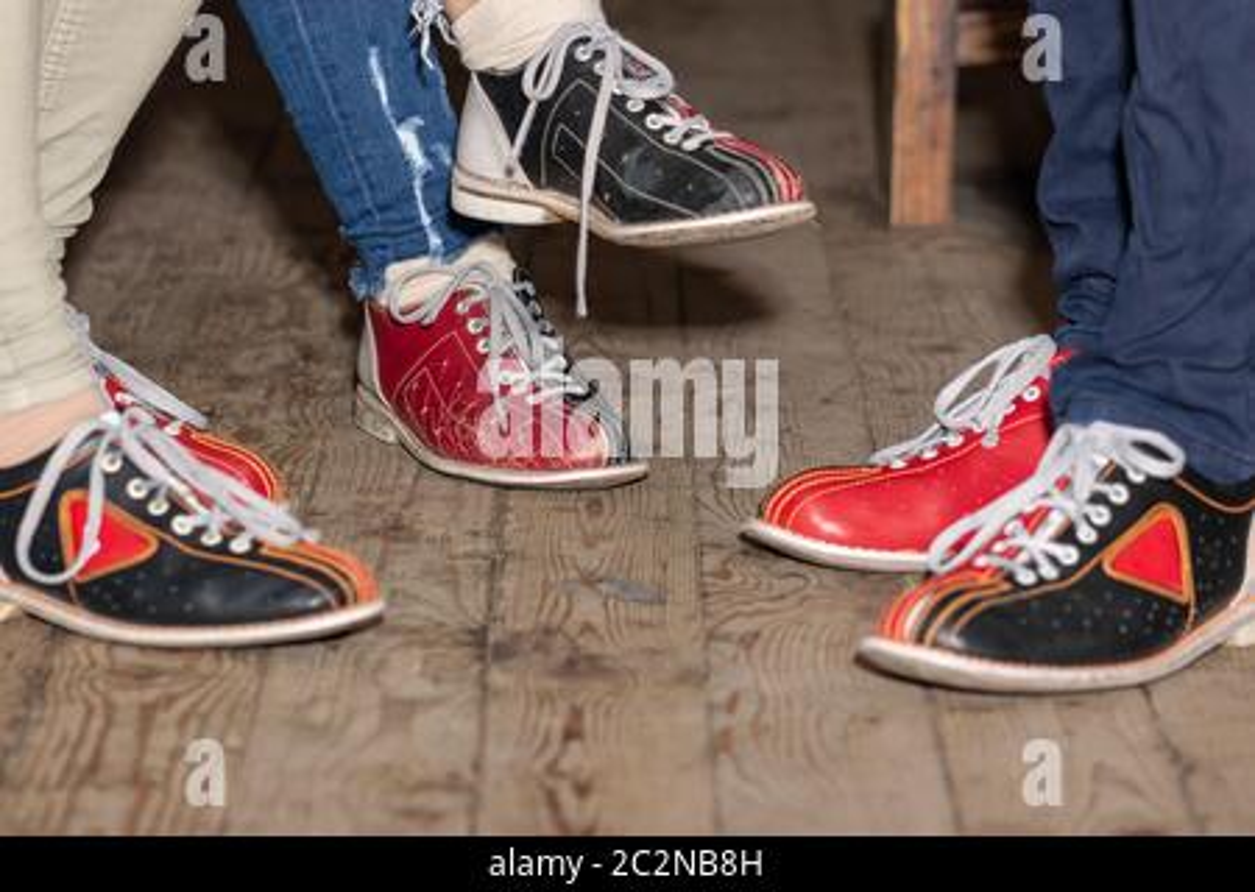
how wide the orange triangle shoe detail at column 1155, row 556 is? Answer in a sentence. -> Edge to edge, the orange triangle shoe detail at column 1155, row 556 spans 0.05 meters.
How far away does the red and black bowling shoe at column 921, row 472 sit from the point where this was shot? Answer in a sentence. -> In this image, the depth of the red and black bowling shoe at column 921, row 472 is roughly 2.21 meters.
